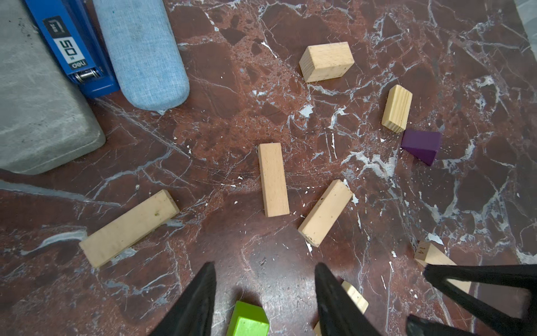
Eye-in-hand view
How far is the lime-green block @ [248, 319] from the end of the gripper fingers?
My estimate: 10.4 centimetres.
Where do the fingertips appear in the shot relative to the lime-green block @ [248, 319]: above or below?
The fingertips appear above the lime-green block @ [248, 319] in the shot.
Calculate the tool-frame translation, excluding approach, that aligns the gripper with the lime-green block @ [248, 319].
The gripper should go 1.6 centimetres to the left and 9.8 centimetres down.
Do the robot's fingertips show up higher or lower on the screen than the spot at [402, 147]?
In the frame, the robot's fingertips appear lower than the spot at [402, 147].
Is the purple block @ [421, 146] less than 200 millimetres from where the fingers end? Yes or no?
no
